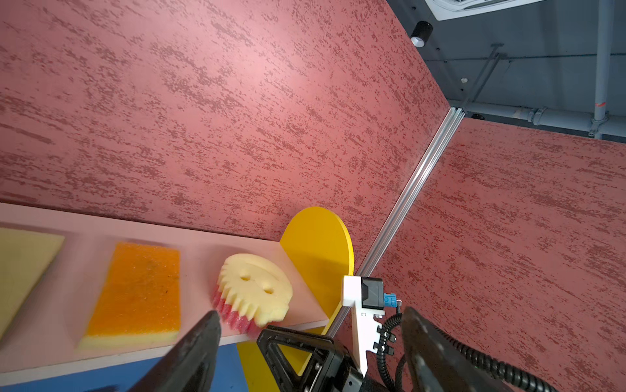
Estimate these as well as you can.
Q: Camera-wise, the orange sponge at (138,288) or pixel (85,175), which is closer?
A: the orange sponge at (138,288)
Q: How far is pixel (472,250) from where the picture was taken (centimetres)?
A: approximately 59.5 cm
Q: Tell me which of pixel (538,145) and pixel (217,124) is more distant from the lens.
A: pixel (538,145)
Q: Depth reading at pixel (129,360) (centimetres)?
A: approximately 19.2 cm
